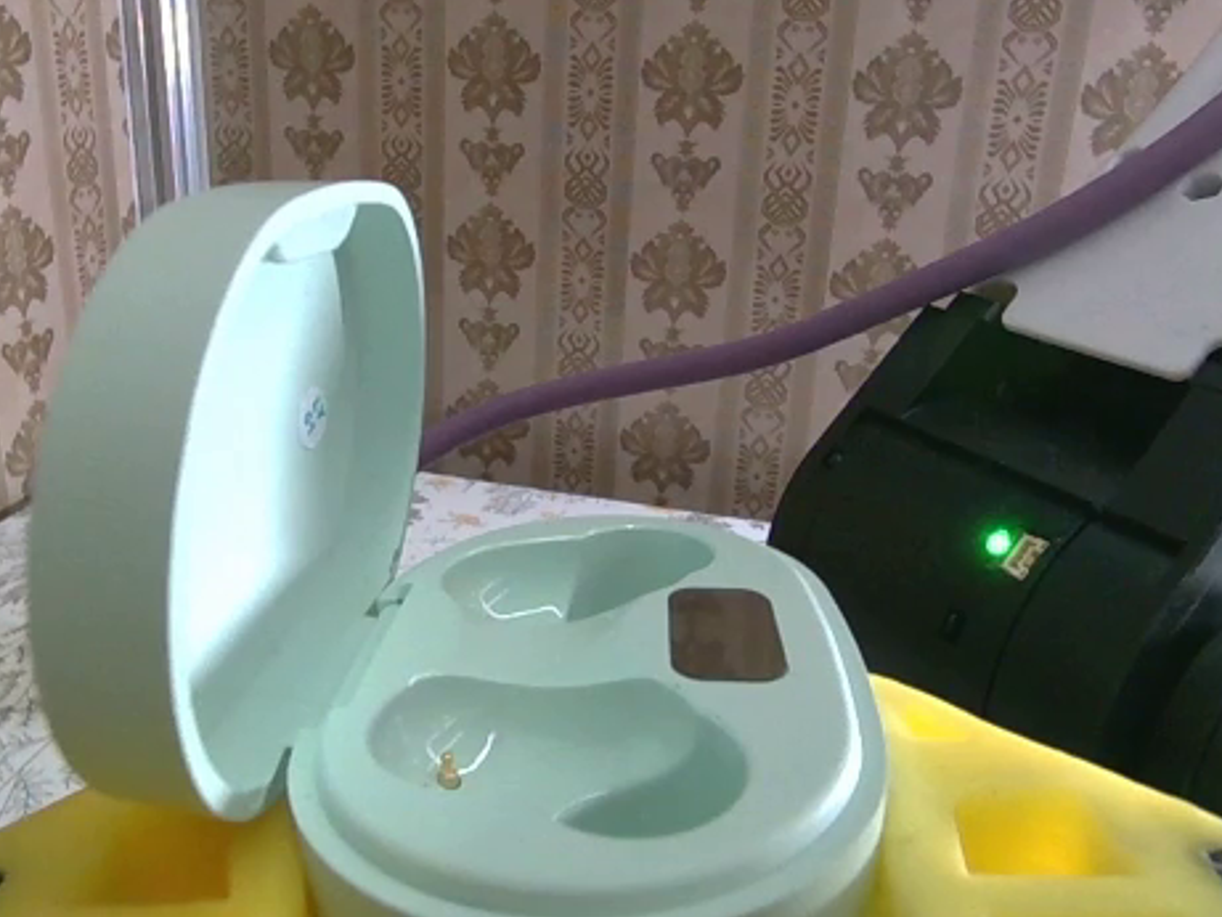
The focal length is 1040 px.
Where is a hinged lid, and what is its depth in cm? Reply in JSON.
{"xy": [229, 457], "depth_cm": 7.7}
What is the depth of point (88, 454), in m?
0.06
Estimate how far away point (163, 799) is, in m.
0.06
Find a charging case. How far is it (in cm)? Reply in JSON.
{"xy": [576, 751], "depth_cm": 7.2}
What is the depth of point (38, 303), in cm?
70.8
